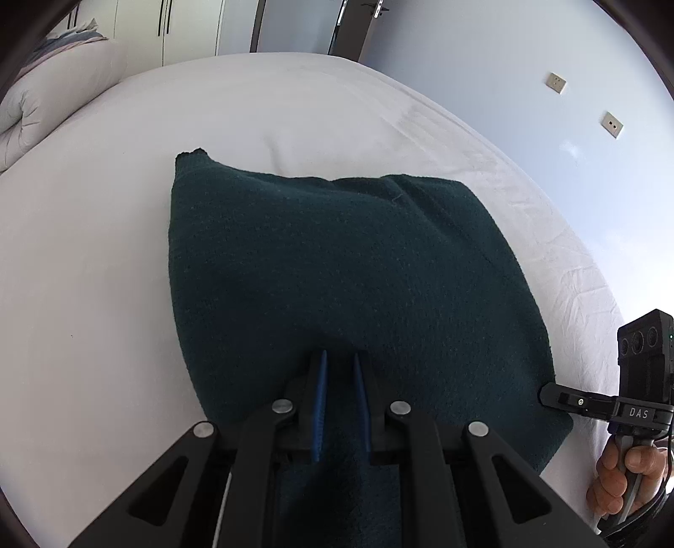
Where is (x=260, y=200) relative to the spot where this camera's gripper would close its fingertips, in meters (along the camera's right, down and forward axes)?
(-0.043, -0.086, 0.006)

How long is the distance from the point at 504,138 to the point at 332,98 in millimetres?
1035

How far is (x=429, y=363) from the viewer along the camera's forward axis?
0.123 meters

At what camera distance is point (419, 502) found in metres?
0.040

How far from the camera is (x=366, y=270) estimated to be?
0.132m

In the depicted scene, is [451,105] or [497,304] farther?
[451,105]

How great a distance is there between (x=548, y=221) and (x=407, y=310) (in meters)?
0.382

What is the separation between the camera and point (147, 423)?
101 millimetres

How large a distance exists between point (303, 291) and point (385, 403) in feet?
0.204

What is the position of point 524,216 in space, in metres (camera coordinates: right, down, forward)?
(0.274, -0.107, 0.290)

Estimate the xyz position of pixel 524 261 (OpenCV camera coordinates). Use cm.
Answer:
(21.6, -3.3, 23.8)

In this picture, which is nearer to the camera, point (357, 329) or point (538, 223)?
point (357, 329)

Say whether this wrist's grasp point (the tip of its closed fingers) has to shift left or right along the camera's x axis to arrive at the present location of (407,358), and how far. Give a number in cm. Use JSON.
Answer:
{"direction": "right", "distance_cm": 3.5}

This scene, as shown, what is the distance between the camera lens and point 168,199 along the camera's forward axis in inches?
7.31

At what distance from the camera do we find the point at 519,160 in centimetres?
85.9

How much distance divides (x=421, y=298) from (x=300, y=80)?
55.5 cm

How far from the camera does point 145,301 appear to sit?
0.138 metres

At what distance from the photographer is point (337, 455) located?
8.8cm

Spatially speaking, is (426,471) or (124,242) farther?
(124,242)

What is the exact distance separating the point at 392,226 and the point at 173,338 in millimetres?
151

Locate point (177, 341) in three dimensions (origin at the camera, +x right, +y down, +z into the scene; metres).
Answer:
(-0.095, 0.031, 0.131)

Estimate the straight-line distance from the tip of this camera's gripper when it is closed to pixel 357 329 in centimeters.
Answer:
2.3

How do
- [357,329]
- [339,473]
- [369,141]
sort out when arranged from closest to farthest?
[339,473] → [357,329] → [369,141]

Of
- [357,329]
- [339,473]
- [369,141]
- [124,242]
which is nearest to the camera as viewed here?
[339,473]

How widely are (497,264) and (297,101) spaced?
1.247 feet

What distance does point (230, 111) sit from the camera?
0.935ft

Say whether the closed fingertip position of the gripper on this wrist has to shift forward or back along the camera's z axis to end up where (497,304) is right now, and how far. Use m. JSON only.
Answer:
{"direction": "forward", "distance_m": 0.028}
